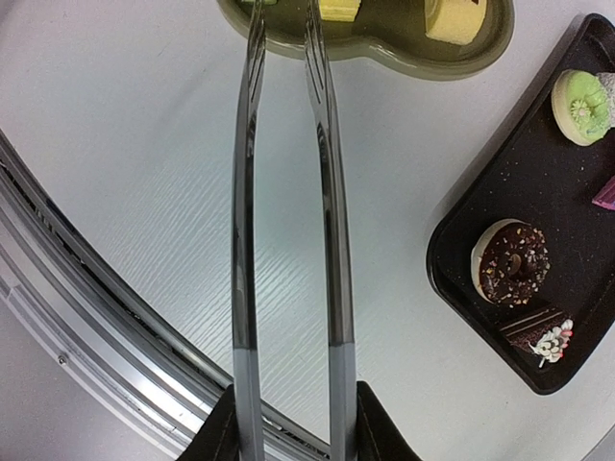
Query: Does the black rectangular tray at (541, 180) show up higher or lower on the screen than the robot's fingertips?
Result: Higher.
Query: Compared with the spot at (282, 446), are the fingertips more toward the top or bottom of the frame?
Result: Top.
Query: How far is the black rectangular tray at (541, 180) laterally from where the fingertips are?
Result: Right 21.1 cm.
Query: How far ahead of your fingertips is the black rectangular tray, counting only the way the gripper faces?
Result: 16.4 cm.
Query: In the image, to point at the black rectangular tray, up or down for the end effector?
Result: Up.
